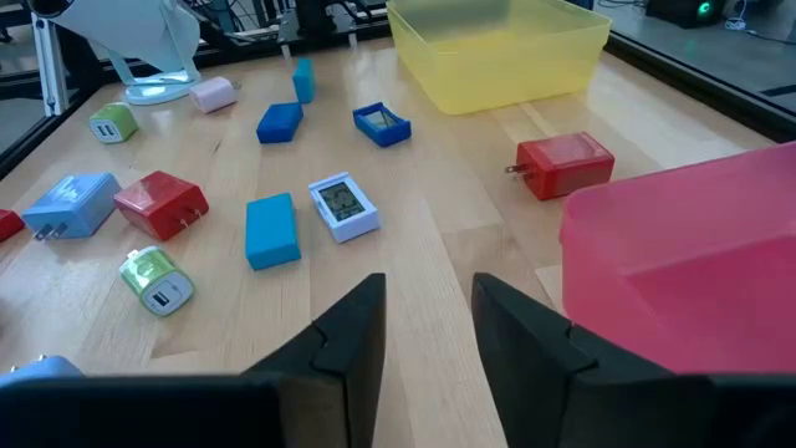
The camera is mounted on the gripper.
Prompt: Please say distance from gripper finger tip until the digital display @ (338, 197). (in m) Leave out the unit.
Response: 0.211

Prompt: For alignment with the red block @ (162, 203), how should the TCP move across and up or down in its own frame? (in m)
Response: 0.189 to the left, 0.038 down

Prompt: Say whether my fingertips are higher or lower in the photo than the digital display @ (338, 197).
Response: lower

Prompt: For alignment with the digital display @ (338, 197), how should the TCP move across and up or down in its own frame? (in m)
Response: 0.055 to the left, 0.034 down

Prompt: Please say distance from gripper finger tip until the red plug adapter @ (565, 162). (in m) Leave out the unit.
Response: 0.224

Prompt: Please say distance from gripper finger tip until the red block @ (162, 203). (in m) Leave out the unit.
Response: 0.275

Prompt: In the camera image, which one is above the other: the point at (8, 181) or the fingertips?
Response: the point at (8, 181)

